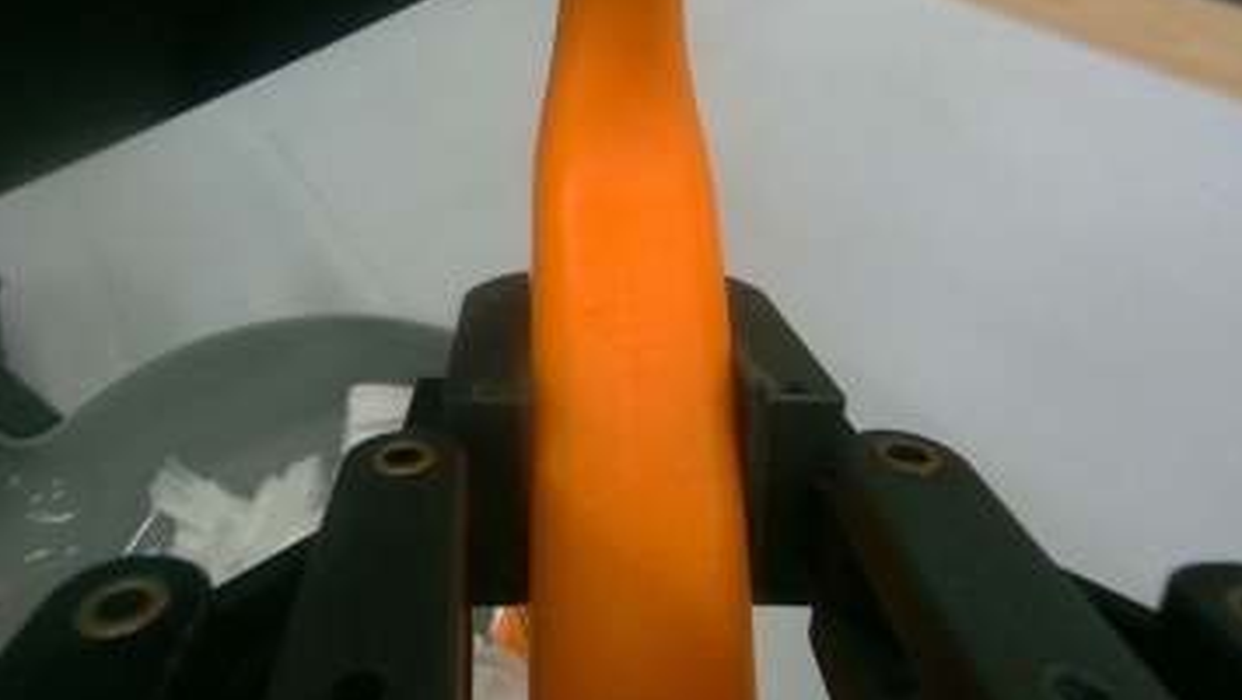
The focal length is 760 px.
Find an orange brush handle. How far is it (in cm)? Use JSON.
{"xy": [641, 638], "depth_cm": 7.4}
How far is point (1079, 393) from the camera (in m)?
0.220
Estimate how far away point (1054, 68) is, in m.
0.312
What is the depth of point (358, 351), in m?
0.253
